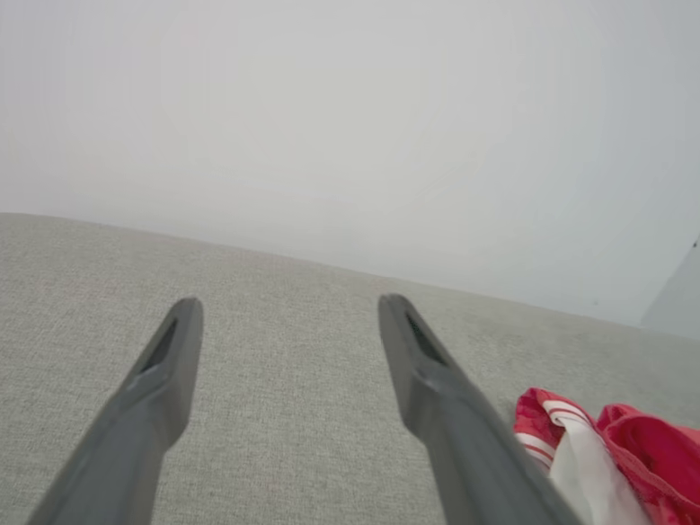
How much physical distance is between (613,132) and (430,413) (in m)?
0.709

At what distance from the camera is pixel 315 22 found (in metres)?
0.522

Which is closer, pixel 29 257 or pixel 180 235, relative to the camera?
pixel 29 257

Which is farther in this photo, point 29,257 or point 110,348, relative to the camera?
point 29,257

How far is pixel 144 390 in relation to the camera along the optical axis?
74mm

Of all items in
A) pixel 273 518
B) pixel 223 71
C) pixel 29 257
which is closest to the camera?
pixel 273 518

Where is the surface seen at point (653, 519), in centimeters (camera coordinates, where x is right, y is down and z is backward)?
(15.2, 12.9, -24.0)

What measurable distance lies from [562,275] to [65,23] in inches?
31.73

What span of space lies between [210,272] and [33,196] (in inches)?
14.06

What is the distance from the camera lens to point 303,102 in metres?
0.568

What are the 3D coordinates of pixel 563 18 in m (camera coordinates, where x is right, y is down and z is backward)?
(0.267, -0.306, -0.567)

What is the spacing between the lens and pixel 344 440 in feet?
0.905

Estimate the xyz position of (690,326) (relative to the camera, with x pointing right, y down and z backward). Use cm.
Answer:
(61.7, 11.6, -87.1)

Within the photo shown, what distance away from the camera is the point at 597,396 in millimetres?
391

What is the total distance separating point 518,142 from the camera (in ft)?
2.107

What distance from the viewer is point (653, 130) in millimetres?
665

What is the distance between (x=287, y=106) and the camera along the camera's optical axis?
0.567m

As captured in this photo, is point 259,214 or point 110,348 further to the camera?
point 259,214

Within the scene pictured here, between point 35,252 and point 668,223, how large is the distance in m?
0.875

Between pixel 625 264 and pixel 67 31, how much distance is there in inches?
34.95

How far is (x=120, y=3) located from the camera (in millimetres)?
474

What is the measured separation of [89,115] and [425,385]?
23.86 inches

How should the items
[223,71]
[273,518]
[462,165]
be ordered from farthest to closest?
[462,165] → [223,71] → [273,518]
